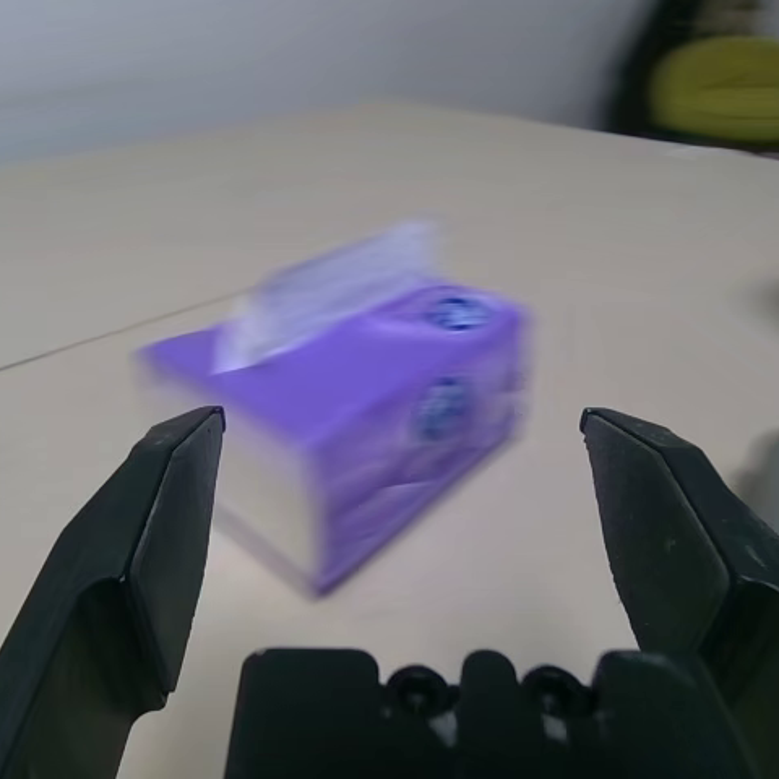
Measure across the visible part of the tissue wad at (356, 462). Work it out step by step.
Real size ≈ 8.0 cm
Endpoints: (331, 328), (374, 553)
Size in the image = sqrt((374 - 331)^2 + (553 - 328)^2) = 229 px
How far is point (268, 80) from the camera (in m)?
1.05
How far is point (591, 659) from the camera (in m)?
0.19
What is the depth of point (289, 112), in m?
1.10
